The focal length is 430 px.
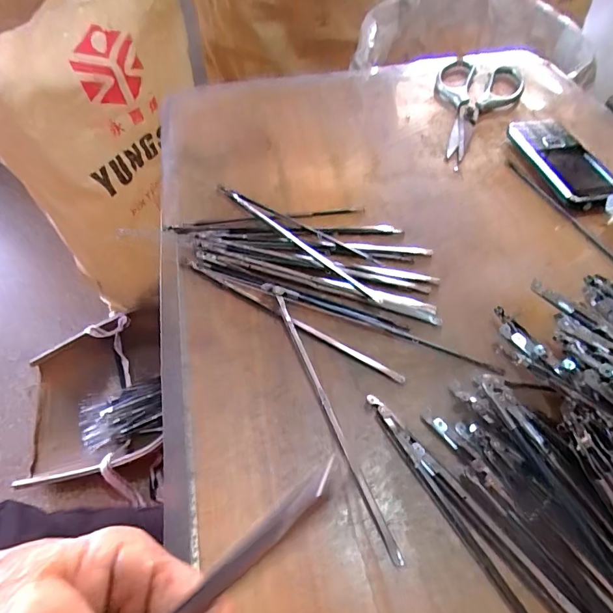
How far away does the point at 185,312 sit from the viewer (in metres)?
0.308

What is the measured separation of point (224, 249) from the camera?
0.336 metres

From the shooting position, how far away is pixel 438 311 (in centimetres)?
30.1

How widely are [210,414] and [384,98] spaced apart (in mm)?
416

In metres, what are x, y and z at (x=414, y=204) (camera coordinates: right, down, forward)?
(0.095, -0.090, 0.375)

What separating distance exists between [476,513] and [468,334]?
11.6 centimetres

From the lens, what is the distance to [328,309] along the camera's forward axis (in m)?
0.306

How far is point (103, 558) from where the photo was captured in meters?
0.150

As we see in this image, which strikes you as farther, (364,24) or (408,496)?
(364,24)

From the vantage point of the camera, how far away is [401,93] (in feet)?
1.651

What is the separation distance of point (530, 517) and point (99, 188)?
0.740m

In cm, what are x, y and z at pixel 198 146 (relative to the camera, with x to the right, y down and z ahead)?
(-10.7, -15.9, 42.2)

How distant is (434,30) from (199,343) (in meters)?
0.828

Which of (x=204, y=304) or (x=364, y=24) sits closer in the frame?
(x=204, y=304)

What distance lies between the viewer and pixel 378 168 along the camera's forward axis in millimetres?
406

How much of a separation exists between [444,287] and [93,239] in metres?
0.649

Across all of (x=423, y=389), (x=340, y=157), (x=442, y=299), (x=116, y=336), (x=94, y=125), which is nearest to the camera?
(x=423, y=389)

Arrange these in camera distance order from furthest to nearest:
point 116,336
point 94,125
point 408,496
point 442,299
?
point 116,336 > point 94,125 > point 442,299 > point 408,496

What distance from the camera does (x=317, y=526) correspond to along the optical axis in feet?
0.727

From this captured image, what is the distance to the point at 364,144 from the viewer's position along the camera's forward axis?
1.443 feet

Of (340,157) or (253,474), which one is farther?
(340,157)

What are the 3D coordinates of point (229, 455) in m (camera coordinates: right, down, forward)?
(-0.045, 0.086, 0.247)

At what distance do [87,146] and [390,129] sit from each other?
0.491 meters
